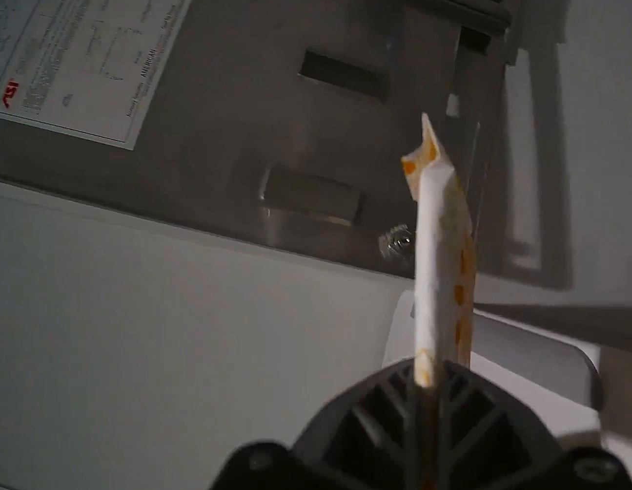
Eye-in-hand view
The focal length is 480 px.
Prompt: In this picture, how far from the camera is the surface at column 527, row 74 (centimeters)?
Response: 52.0 centimeters

Prompt: what depth is the surface at column 131, row 267 at
(Unit: centimeters)
Response: 75.1 centimeters

Prompt: how far away is the surface at column 204, row 141 from the camera in this shot
(Unit: centimeters)
Response: 42.8 centimeters

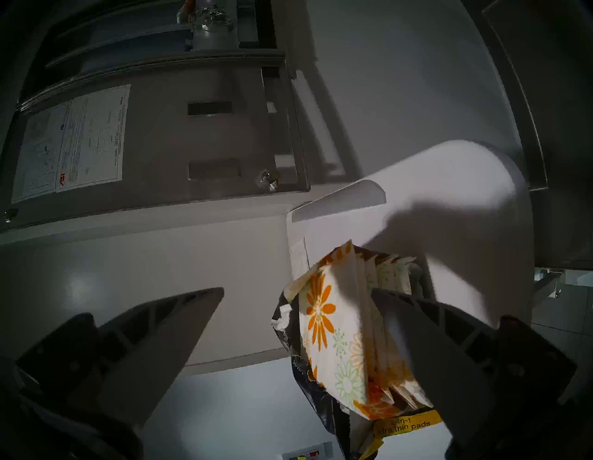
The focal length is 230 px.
Prompt: In this picture, how far from the camera is the surface at column 359, row 27 (centimeters)?
Response: 52.7 centimeters

Prompt: what depth is the surface at column 256, row 375 at
(Unit: centimeters)
Response: 215.0 centimeters

Prompt: how far away is the surface at column 433, row 122 from the camera in this shot
(Unit: centimeters)
Response: 55.9 centimeters

